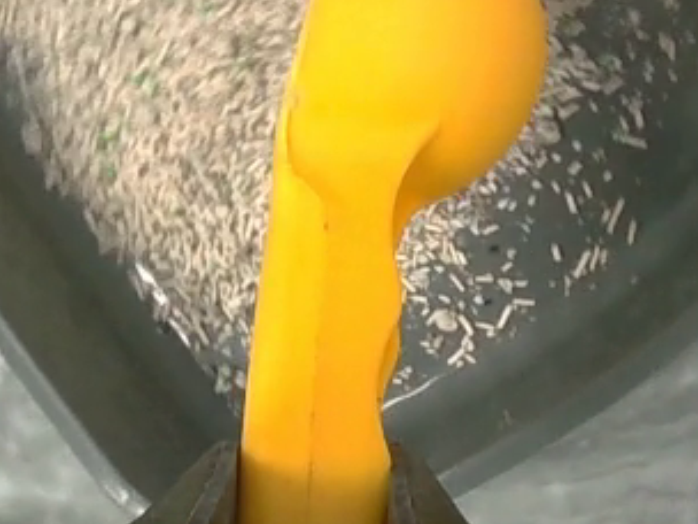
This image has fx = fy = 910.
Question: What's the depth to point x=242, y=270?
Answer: Approximately 314 millimetres.

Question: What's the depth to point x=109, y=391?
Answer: Approximately 284 millimetres.

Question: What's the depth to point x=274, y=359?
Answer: Approximately 137 millimetres.

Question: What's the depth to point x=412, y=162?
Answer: Approximately 156 millimetres.

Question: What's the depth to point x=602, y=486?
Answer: Approximately 297 millimetres.

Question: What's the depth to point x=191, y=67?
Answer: Approximately 311 millimetres.

